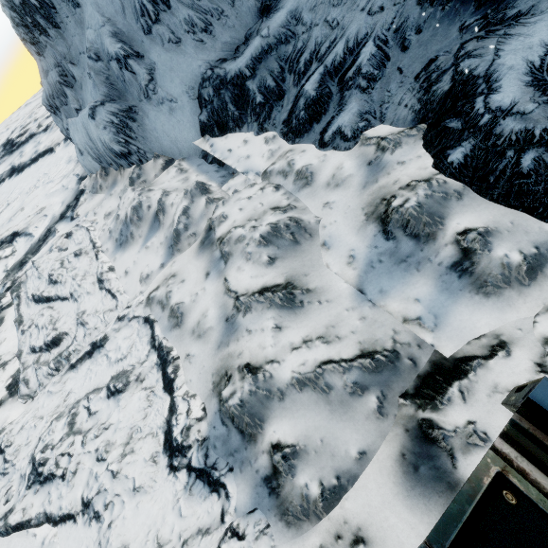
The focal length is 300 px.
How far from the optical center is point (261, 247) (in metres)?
7.42

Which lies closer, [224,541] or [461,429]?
[461,429]

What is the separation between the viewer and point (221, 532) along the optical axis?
5533mm

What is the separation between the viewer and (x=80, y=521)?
22.4ft

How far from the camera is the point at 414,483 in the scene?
14.7 ft

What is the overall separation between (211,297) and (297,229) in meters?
2.77

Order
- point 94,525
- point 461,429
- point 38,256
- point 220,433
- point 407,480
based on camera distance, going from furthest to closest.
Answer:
point 38,256, point 94,525, point 220,433, point 407,480, point 461,429

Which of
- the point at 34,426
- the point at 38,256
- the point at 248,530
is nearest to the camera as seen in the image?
the point at 248,530

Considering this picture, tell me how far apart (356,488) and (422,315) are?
306 cm

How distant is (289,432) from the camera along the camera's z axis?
5.37m

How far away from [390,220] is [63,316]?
10.9 metres

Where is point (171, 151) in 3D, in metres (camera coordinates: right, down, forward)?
(-4.20, -5.05, 12.50)

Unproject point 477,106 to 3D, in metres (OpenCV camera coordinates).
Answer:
(3.70, -3.05, 5.30)

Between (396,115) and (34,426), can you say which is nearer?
(396,115)

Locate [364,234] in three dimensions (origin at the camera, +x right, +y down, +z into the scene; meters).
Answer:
(2.02, -0.89, 6.63)

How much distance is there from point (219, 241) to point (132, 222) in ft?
14.7

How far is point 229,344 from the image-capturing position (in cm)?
684

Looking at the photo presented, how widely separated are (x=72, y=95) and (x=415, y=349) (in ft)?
58.8

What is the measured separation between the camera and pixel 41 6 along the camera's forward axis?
12726 millimetres

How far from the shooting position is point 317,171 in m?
7.95

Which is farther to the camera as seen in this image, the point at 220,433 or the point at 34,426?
the point at 34,426

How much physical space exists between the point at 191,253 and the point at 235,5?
10.2 m

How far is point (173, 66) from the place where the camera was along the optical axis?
463 inches
